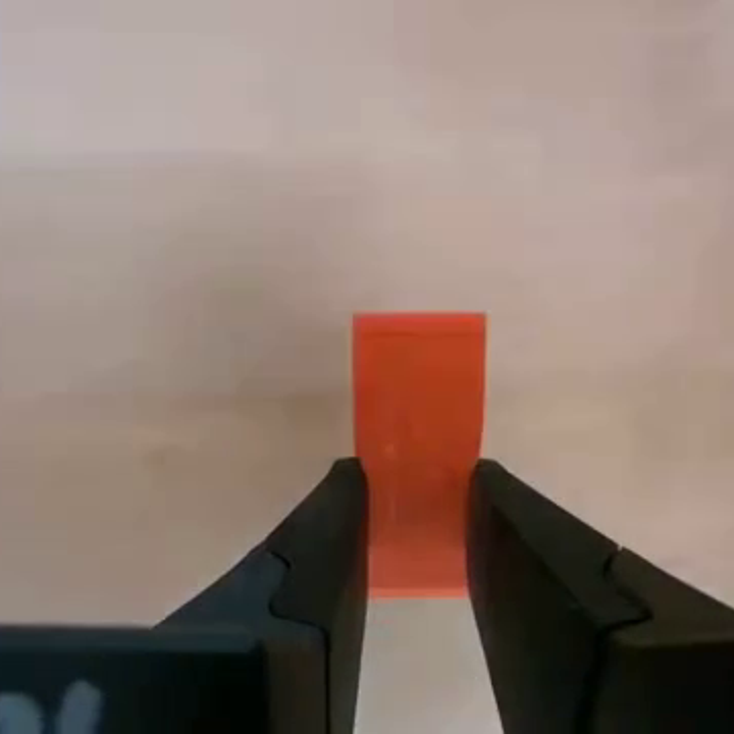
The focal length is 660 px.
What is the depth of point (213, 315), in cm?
13.3
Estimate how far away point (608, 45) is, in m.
0.142
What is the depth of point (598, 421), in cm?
15.0
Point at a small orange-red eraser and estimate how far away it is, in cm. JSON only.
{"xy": [418, 449], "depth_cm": 9.9}
